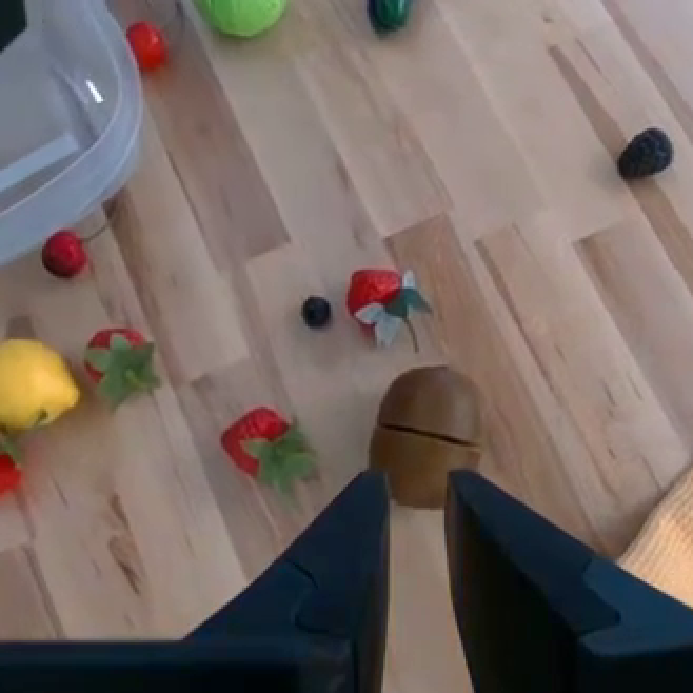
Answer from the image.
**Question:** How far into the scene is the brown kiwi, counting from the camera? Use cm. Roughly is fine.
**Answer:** I'd estimate 30 cm.

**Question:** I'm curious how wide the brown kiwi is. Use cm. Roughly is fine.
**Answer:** Just about 5 cm.

